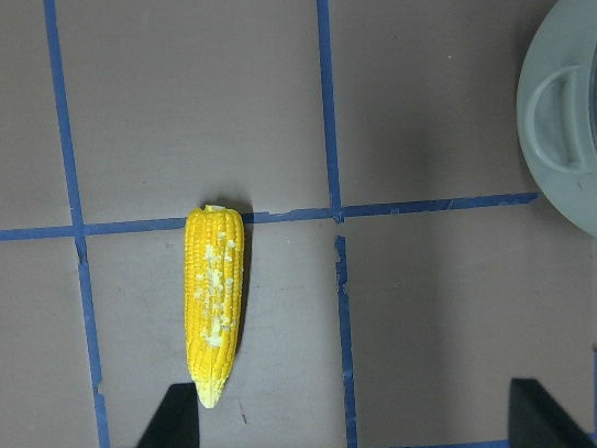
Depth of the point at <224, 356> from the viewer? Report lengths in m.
0.450 m
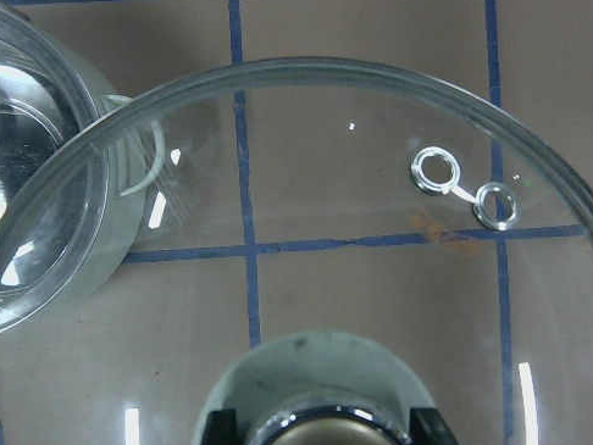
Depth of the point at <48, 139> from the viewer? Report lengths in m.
0.472 m
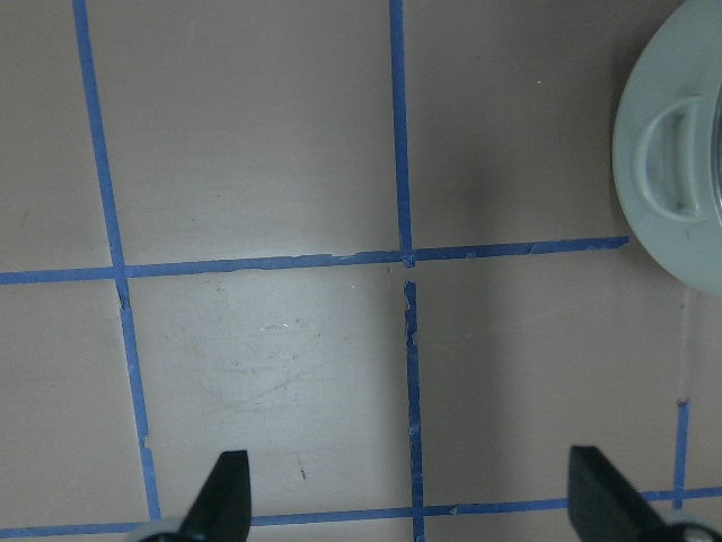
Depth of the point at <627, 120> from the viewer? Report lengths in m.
0.367 m
